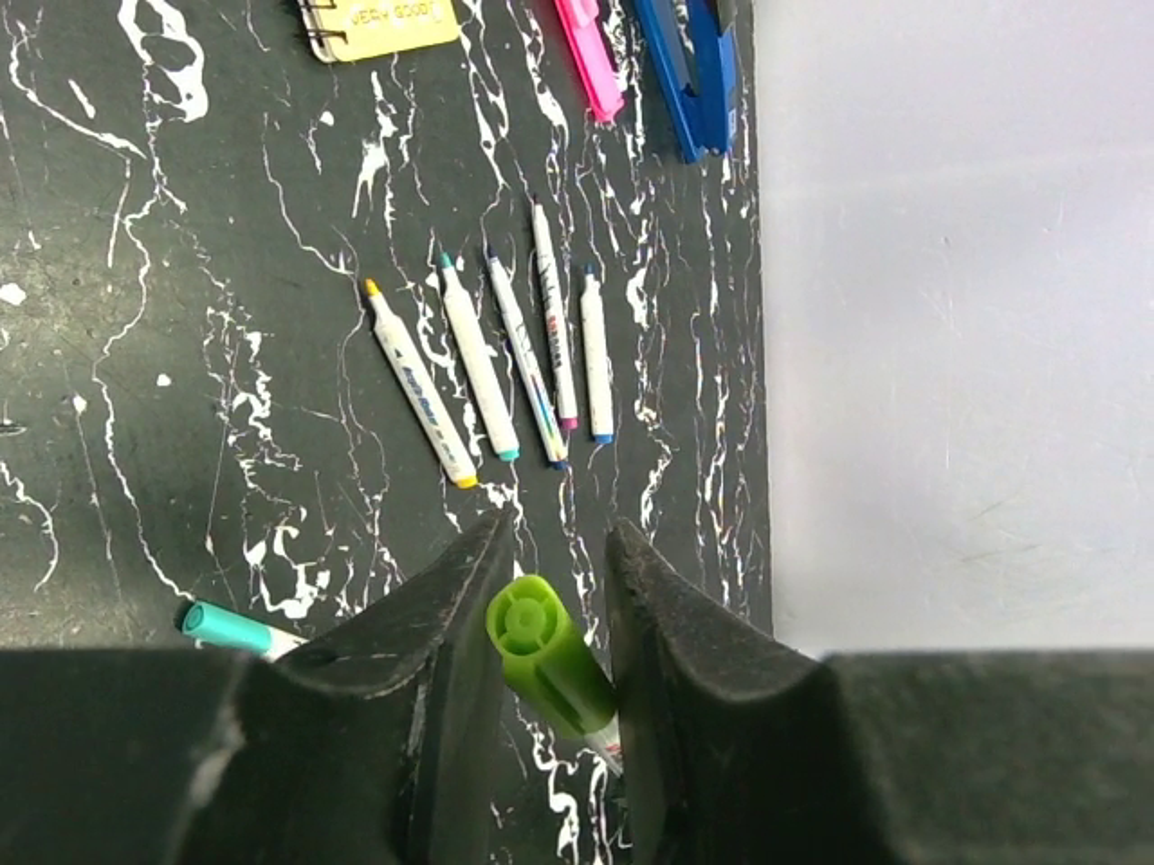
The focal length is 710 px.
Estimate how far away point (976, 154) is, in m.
0.592
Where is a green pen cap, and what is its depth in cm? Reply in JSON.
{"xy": [550, 667], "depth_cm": 11.1}
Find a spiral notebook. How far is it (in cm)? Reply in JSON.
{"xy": [350, 31], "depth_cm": 27.7}
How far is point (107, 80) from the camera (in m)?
0.220
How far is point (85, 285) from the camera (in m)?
0.218
